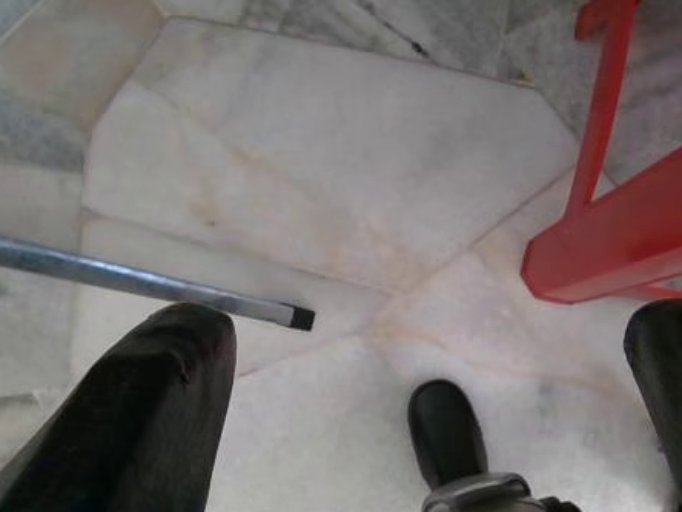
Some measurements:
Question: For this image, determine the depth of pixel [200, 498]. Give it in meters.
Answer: Maybe 0.084 m.

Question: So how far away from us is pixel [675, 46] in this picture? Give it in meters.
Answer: Around 0.655 m.

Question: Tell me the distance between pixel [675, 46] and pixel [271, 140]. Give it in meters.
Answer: approx 0.445 m

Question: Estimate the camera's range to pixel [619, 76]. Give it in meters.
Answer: The depth is 0.545 m.

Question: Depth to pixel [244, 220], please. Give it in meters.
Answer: Maybe 0.674 m.

